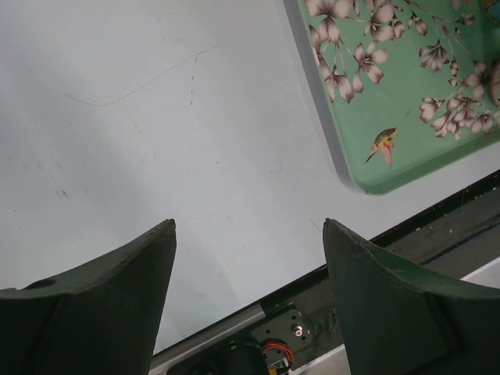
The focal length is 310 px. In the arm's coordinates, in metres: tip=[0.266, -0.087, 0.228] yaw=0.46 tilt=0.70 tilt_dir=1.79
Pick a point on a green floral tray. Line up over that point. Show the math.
Green floral tray: at (403, 68)
Going straight down, the gripper lands at: (214, 167)
Offset right in the picture ≈ 0.236 m
Offset up in the picture ≈ 0.118 m
Picture right, in the arm's axes = (cos(yaw), sin(yaw)) = (cos(0.46), sin(0.46)) = (0.896, 0.444)
Picture up, in the arm's axes = (-sin(yaw), cos(yaw)) = (-0.444, 0.896)
Move = offset right × picture right + offset up × picture up = 0.236 × (0.896, 0.444) + 0.118 × (-0.444, 0.896) = (0.159, 0.211) m
New position = tip + move = (0.266, -0.087) + (0.159, 0.211) = (0.425, 0.124) m
Distance to move = √(0.159² + 0.211²) = 0.264 m
Lined up before moving (within 0.02 m)? 0.264 ≥ 0.02, so no
